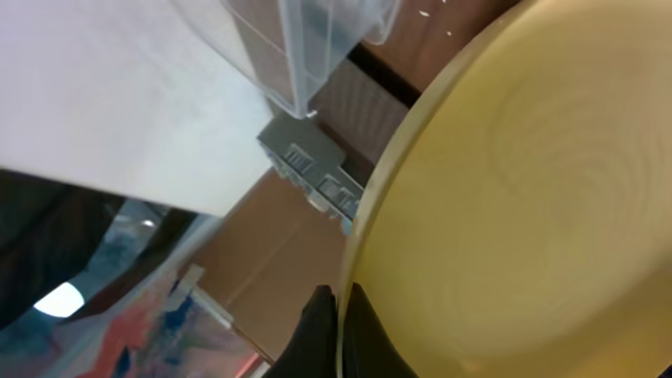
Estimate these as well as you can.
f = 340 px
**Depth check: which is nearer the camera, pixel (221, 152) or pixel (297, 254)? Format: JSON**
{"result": "pixel (221, 152)"}

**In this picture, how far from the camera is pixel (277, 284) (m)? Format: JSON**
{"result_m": 1.24}

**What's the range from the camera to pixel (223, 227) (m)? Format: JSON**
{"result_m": 1.25}

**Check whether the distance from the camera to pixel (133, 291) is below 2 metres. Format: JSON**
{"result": true}

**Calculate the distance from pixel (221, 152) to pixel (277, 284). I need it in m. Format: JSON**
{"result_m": 0.59}

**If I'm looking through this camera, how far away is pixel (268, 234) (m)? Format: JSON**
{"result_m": 1.25}

